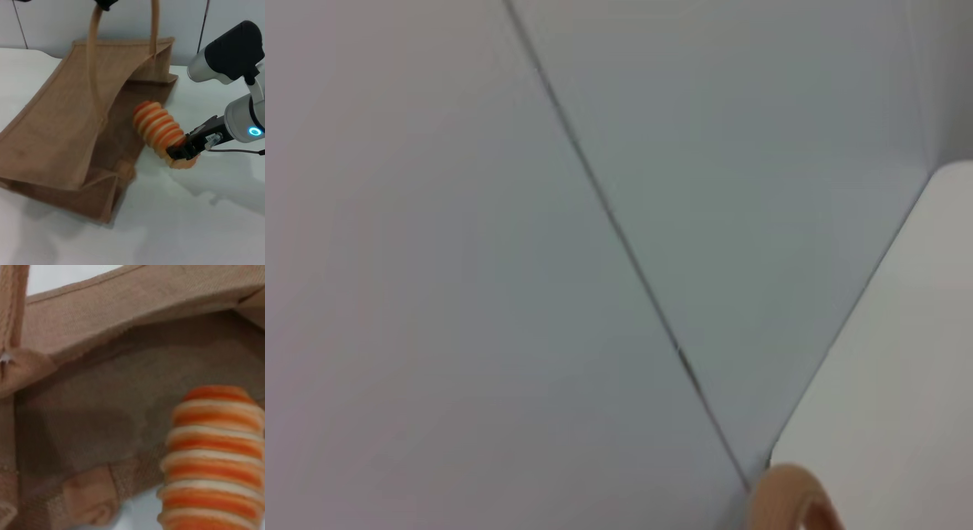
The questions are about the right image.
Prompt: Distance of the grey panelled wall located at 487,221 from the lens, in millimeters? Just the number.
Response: 308

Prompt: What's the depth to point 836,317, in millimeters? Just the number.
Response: 579

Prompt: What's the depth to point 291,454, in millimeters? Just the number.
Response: 262

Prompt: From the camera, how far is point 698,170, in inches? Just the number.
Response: 16.2

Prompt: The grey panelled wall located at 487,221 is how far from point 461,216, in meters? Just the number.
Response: 0.014

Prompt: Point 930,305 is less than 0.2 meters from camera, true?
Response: nope

